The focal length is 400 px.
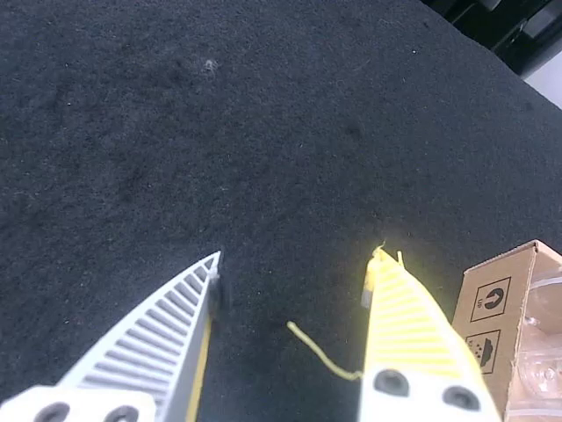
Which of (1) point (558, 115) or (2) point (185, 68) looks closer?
(2) point (185, 68)

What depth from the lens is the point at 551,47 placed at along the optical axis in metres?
1.482

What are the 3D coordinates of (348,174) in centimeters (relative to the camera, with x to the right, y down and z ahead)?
(5.0, -2.1, 25.7)

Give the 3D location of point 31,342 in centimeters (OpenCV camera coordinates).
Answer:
(-9.9, 5.6, 16.6)

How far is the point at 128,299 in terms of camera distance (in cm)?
18.4

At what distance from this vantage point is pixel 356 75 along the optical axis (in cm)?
30.0

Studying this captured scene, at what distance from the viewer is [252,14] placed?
294mm

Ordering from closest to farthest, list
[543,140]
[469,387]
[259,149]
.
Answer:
[469,387] → [259,149] → [543,140]

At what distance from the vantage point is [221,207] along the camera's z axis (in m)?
0.219

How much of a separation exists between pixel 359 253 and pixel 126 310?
13.0 centimetres

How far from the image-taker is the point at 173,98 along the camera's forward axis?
24.0cm

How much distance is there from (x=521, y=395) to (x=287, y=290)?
147 millimetres

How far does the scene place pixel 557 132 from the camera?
1.148 feet

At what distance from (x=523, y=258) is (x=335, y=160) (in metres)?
0.118

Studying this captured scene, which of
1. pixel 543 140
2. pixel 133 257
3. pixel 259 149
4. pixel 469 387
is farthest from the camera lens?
pixel 543 140

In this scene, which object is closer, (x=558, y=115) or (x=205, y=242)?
(x=205, y=242)

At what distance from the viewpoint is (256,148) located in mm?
243

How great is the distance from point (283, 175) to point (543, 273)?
0.491 ft

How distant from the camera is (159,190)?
0.696 ft

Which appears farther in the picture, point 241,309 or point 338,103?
point 338,103

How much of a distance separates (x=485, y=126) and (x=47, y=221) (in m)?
0.315

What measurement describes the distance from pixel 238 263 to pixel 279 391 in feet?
0.210

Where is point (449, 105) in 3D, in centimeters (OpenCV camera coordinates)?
(14.2, -8.1, 31.9)
